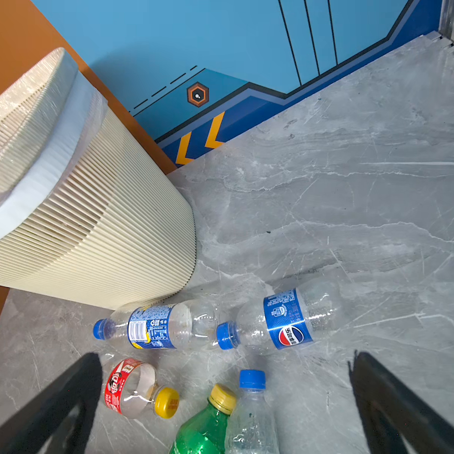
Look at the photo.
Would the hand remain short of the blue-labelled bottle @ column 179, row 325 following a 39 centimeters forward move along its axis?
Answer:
no
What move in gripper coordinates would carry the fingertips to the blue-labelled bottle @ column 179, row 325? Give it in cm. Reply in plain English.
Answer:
In the end effector's own frame, reaching the blue-labelled bottle @ column 179, row 325 takes a move of 5.6 centimeters left, 17.5 centimeters down and 17.6 centimeters forward.
